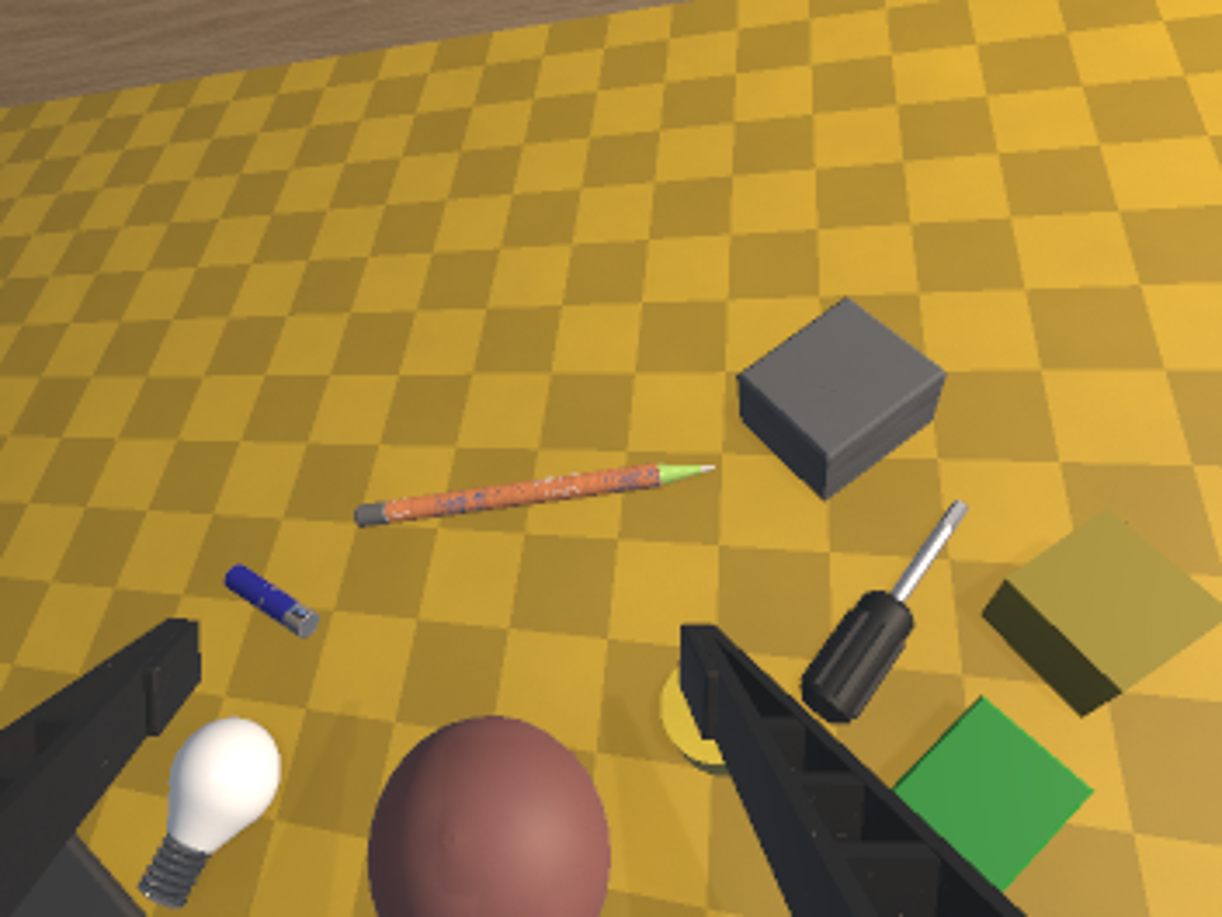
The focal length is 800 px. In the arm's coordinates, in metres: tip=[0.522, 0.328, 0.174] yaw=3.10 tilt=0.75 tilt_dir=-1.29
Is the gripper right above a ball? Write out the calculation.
Ball: pixel (487, 856)
Spot straight below the gripper: (610, 775)
Gap right in the picture: about -0.020 m
Gap up in the picture: about -0.024 m
Picture right, in the arm's axes = (cos(yaw), sin(yaw)) = (cos(3.10), sin(3.10)) = (-0.999, 0.042)
Picture up, in the arm's axes = (-sin(yaw), cos(yaw)) = (-0.042, -0.999)
Move = gap right * picture right + gap up * picture up = -0.020 * (-0.999, 0.042) + (-0.024) * (-0.042, -0.999) = (0.021, 0.023) m
New position = tip + move = (0.522, 0.328) + (0.021, 0.023) = (0.543, 0.351) m
Length of the move = sqrt(0.021^2 + 0.023^2) = 0.031 m
Lined up (within 0.02 m)? 0.031 >= 0.02, so no
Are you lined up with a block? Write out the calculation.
Block: pixel (991, 793)
Spot straight below the gripper: (610, 775)
Gap right in the picture: about 0.101 m
Gap up in the picture: about -0.010 m
Picture right, in the arm's axes = (cos(yaw), sin(yaw)) = (cos(3.10), sin(3.10)) = (-0.999, 0.042)
Picture up, in the arm's axes = (-sin(yaw), cos(yaw)) = (-0.042, -0.999)
Move = gap right * picture right + gap up * picture up = 0.101 * (-0.999, 0.042) + (-0.010) * (-0.042, -0.999) = (-0.100, 0.014) m
New position = tip + move = (0.522, 0.328) + (-0.100, 0.014) = (0.422, 0.342) m
Length of the move = sqrt((-0.100)^2 + 0.014^2) = 0.101 m
Lined up (within 0.02 m)? 0.101 >= 0.02, so no
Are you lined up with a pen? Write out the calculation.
Pen: pixel (522, 494)
Spot straight below the gripper: (610, 775)
Gap right in the picture: about -0.026 m
Gap up in the picture: about 0.096 m
Picture right, in the arm's axes = (cos(yaw), sin(yaw)) = (cos(3.10), sin(3.10)) = (-0.999, 0.042)
Picture up, in the arm's axes = (-sin(yaw), cos(yaw)) = (-0.042, -0.999)
Move = gap right * picture right + gap up * picture up = -0.026 * (-0.999, 0.042) + 0.096 * (-0.042, -0.999) = (0.022, -0.097) m
New position = tip + move = (0.522, 0.328) + (0.022, -0.097) = (0.544, 0.231) m
Length of the move = sqrt(0.022^2 + (-0.097)^2) = 0.099 m
Lined up (within 0.02 m)? 0.099 >= 0.02, so no
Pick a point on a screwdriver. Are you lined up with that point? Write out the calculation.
Screwdriver: pixel (869, 637)
Spot straight below the gripper: (610, 775)
Gap right in the picture: about 0.083 m
Gap up in the picture: about 0.033 m
Picture right, in the arm's axes = (cos(yaw), sin(yaw)) = (cos(3.10), sin(3.10)) = (-0.999, 0.042)
Picture up, in the arm's axes = (-sin(yaw), cos(yaw)) = (-0.042, -0.999)
Move = gap right * picture right + gap up * picture up = 0.083 * (-0.999, 0.042) + 0.033 * (-0.042, -0.999) = (-0.084, -0.029) m
New position = tip + move = (0.522, 0.328) + (-0.084, -0.029) = (0.438, 0.299) m
Length of the move = sqrt((-0.084)^2 + (-0.029)^2) = 0.089 m
Lined up (within 0.02 m)? 0.089 >= 0.02, so no
